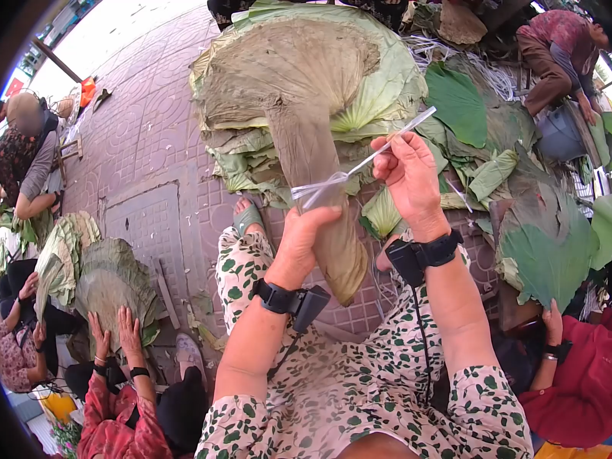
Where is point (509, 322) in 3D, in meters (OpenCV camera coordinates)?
(0.499, 0.229, 0.387)

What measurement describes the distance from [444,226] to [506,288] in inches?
14.35

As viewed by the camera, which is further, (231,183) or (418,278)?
(231,183)

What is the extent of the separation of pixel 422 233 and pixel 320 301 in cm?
16.3

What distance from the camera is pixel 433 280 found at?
29.0cm

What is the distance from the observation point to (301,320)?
1.030 ft

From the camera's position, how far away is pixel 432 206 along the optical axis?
0.816ft

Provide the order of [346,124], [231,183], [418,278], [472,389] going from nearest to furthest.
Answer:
[472,389]
[418,278]
[346,124]
[231,183]

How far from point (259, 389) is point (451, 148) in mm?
938

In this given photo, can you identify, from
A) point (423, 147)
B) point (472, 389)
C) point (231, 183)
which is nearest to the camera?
point (472, 389)

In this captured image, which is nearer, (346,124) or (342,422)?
(342,422)

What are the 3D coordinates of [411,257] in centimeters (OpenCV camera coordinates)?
(13.8, 3.6, 28.7)

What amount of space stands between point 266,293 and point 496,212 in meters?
0.535

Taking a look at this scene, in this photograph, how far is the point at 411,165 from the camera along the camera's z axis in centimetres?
25.1

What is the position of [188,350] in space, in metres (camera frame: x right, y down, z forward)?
(-0.441, 0.426, 0.700)

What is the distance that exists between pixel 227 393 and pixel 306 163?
1.061ft

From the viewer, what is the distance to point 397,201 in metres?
0.293

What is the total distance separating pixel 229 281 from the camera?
332 mm

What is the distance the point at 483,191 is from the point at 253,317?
862 millimetres

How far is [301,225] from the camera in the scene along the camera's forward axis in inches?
11.79

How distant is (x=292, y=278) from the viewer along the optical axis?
0.302 metres

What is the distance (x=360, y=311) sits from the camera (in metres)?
0.722

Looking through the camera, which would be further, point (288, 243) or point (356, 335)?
point (356, 335)
